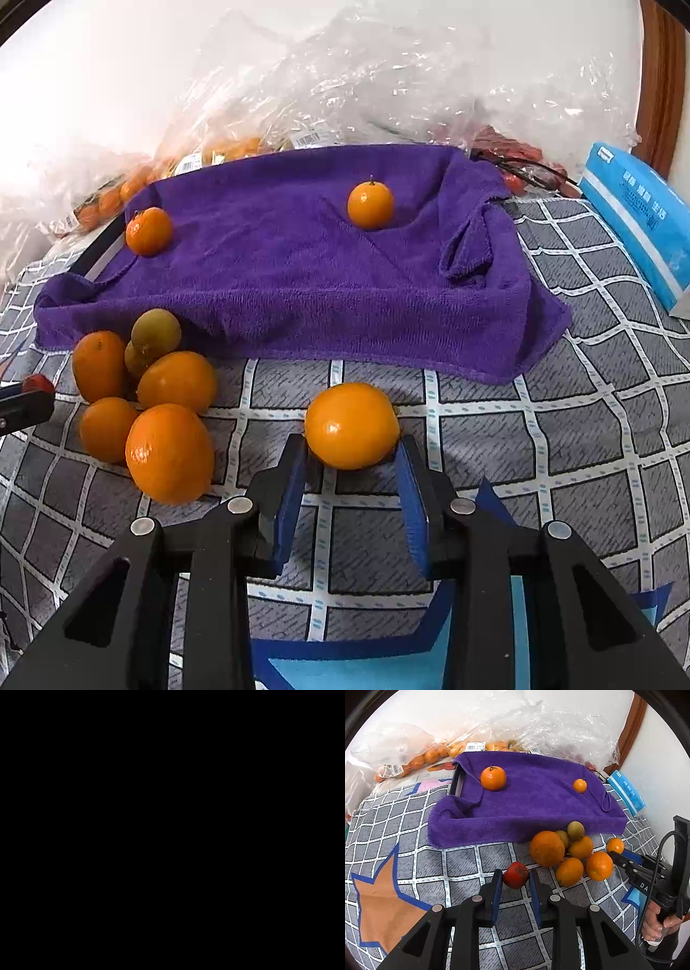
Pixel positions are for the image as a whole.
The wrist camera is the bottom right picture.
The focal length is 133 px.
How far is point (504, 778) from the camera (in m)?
0.196
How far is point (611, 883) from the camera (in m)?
0.158
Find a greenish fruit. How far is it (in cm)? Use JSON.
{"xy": [576, 830], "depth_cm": 15.5}
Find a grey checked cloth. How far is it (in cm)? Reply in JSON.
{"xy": [410, 824], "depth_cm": 15.2}
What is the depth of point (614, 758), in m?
0.336
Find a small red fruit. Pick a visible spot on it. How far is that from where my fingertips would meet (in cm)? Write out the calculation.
Where the fingertips would meet: pixel (514, 874), depth ≈ 13.1 cm
Small red fruit: pixel (516, 878), depth ≈ 10.7 cm
Forward = object depth − fingertip depth = 10.7 − 13.1 = -2.4 cm
Right of the fingertips ≈ 0.1 cm
Down from the fingertips ≈ -0.3 cm
Total distance = √(forward² + right² + down²) = √((-2.4)² + 0.1² + (-0.3)²) = 2.4 cm
